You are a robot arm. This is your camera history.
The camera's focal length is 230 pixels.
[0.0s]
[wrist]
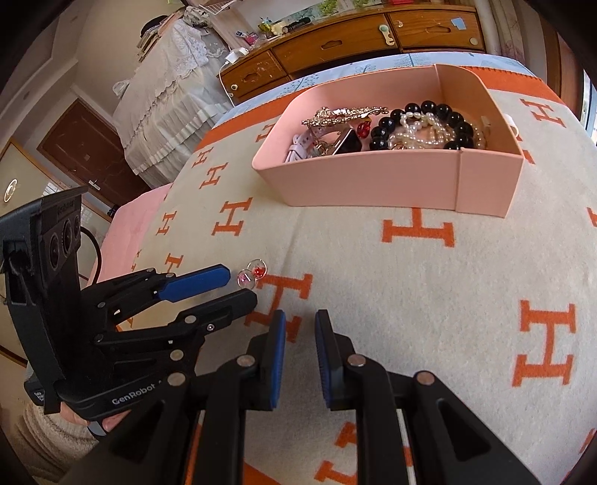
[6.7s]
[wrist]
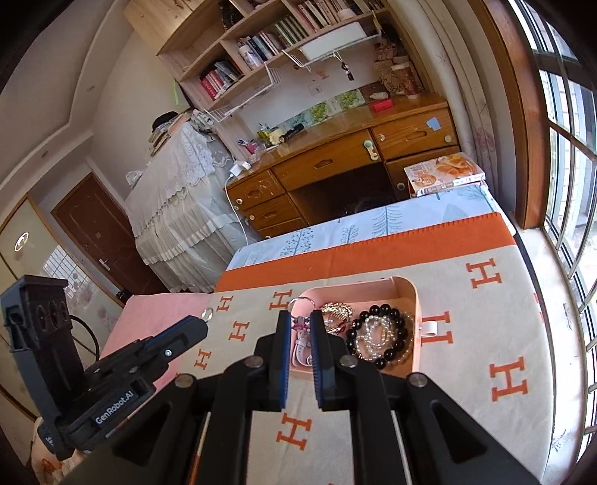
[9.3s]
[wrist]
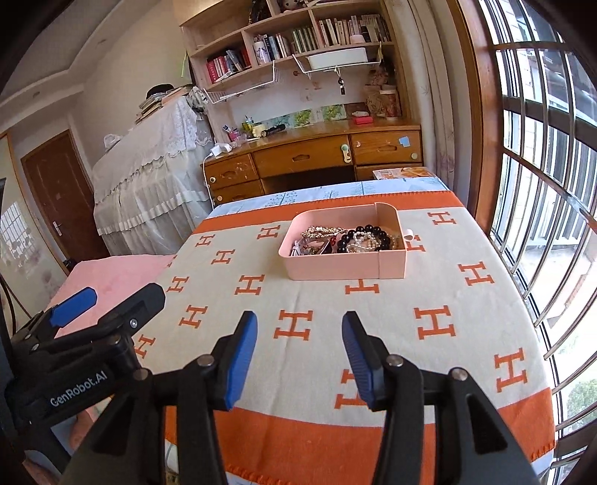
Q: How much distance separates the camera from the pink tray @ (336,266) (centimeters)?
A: 30.7
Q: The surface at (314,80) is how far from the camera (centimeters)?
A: 116.8
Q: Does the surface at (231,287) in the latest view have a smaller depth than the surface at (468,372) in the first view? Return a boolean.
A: False
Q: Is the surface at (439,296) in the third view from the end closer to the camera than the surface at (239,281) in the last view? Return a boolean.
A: True
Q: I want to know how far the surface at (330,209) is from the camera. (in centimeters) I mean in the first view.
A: 16.5
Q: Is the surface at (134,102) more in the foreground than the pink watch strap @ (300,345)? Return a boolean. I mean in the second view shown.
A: False
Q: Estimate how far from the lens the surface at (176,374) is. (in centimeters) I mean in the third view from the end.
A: 6.6
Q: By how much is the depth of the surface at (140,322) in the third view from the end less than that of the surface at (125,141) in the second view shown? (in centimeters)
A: 135.3
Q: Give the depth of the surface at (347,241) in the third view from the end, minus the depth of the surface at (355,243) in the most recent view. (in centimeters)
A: -21.6
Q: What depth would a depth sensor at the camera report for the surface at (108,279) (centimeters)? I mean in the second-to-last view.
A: 232.7
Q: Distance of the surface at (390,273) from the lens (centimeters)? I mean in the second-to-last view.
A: 33.5
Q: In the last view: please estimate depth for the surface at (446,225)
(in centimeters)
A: 34.9
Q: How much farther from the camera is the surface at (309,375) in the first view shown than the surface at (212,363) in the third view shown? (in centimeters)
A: 4.5
